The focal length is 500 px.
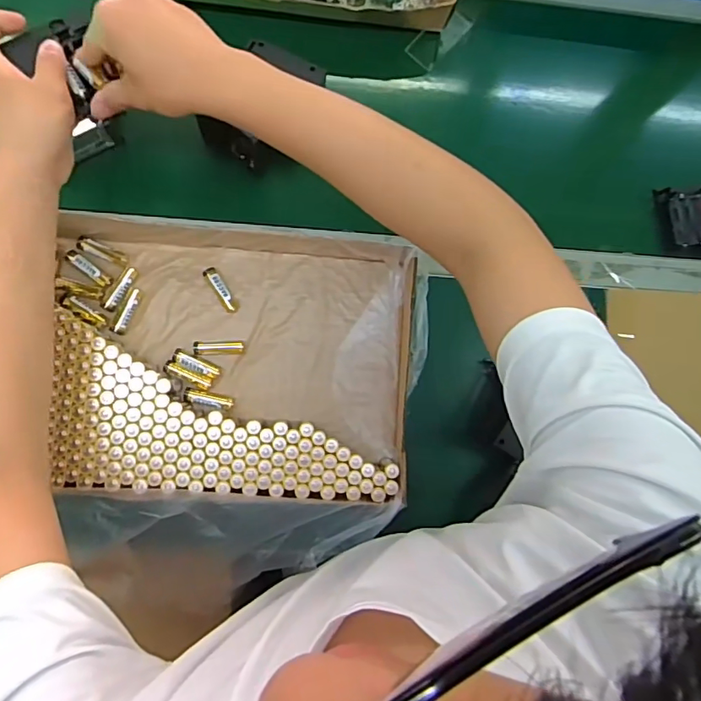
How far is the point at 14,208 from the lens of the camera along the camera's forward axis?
39.4cm

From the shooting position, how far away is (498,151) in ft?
3.966

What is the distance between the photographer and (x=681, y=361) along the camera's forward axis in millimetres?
738

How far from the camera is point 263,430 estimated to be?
0.474 meters

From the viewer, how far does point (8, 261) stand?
388 millimetres

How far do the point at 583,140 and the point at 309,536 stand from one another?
893mm

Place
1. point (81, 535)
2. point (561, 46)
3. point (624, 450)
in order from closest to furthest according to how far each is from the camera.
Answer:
point (624, 450)
point (81, 535)
point (561, 46)

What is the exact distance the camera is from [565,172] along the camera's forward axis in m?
1.024

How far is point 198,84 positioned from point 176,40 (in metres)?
0.032

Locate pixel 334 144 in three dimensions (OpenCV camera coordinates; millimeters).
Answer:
(-13, -166, 407)

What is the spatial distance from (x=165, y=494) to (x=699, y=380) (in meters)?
0.723

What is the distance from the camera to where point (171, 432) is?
46.6 cm

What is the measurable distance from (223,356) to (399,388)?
188 mm

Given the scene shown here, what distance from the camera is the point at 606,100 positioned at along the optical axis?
2.961 feet

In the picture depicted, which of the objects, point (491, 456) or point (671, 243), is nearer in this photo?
point (491, 456)

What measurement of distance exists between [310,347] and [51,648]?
0.326 m

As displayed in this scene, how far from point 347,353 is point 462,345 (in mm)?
119

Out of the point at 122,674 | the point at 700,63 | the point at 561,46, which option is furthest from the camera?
the point at 561,46

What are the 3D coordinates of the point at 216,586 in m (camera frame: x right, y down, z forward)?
(-0.138, 0.243, 0.518)

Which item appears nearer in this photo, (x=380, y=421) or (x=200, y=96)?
(x=200, y=96)

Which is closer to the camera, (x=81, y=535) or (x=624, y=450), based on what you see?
(x=624, y=450)

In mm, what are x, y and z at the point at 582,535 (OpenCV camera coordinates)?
(114, 92, 249)

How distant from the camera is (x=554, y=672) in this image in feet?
0.711
